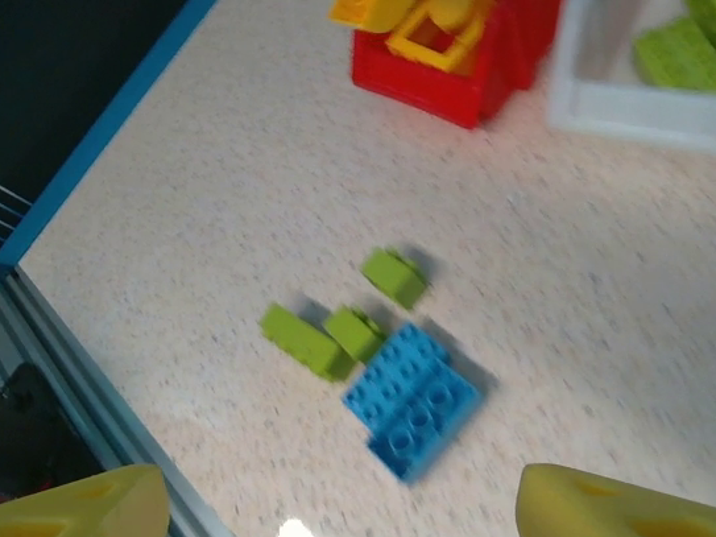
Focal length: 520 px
To slide the white bin at <599, 95> to the horizontal centre of the photo, which way should it move, right or left?
left
If the white bin at <599, 95> were pushed a little toward the left edge of the frame, would it get farther from the centre?
no
